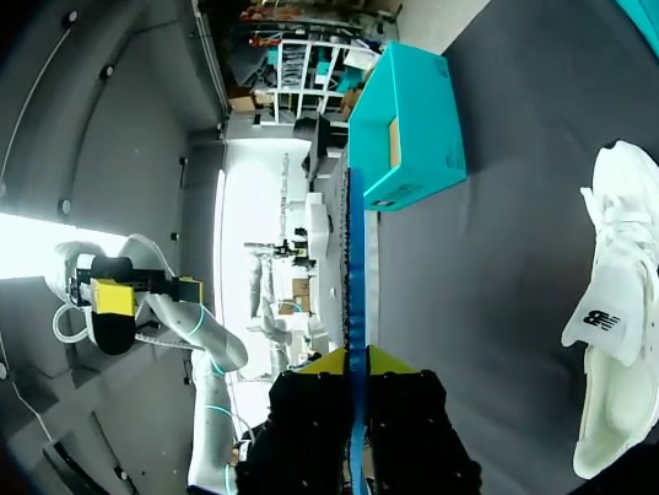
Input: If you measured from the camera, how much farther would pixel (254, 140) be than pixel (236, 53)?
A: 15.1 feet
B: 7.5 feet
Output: B
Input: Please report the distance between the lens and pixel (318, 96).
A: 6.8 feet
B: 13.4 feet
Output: B
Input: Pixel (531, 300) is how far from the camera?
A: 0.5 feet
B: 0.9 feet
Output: B
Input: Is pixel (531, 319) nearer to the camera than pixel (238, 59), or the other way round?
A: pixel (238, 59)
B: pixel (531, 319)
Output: B
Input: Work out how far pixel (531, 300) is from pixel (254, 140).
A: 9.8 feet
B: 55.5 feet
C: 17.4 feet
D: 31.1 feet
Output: C
